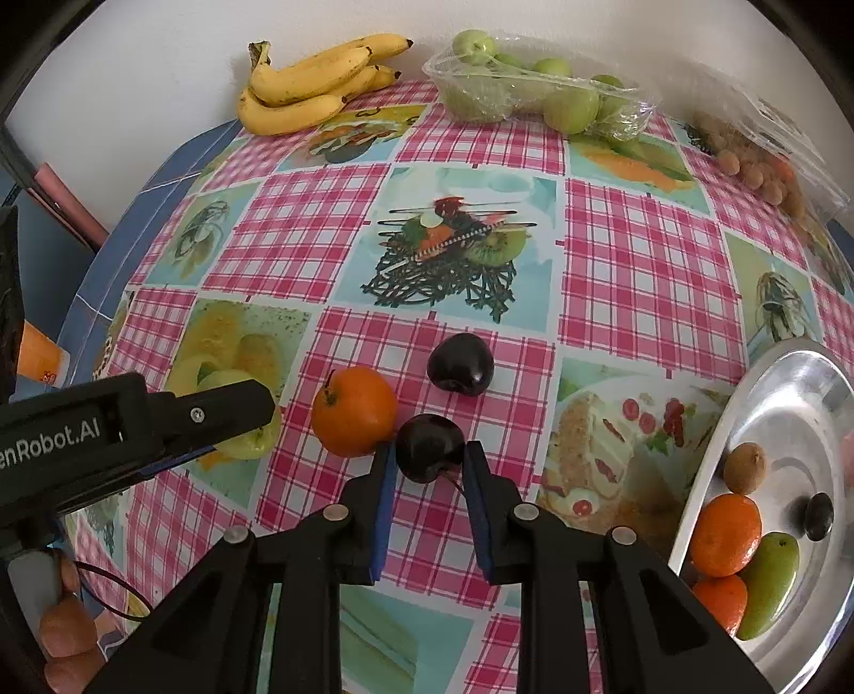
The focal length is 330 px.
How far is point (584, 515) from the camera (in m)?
0.114
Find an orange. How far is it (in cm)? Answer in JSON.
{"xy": [354, 410], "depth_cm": 11.8}
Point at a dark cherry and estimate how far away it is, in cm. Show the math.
Location: (430, 443)
Opposite edges: (414, 416), (442, 474)
Size in pixels = √((442 − 414)² + (474 − 416)²) = 64 px
Actual size ≈ 2.4 cm
Distance = focal length × actual size ÷ size in pixels = 330 × 2.4 ÷ 64 = 12.4 cm
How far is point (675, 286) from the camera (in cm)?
13.8
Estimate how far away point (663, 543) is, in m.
0.101
